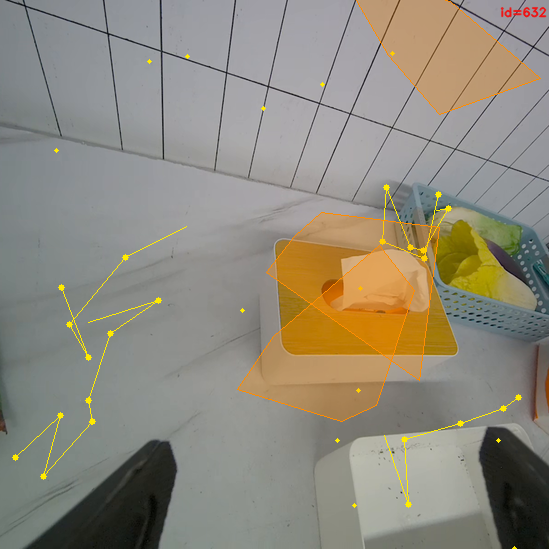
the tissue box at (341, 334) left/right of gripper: right
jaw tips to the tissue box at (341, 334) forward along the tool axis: 18.5 cm
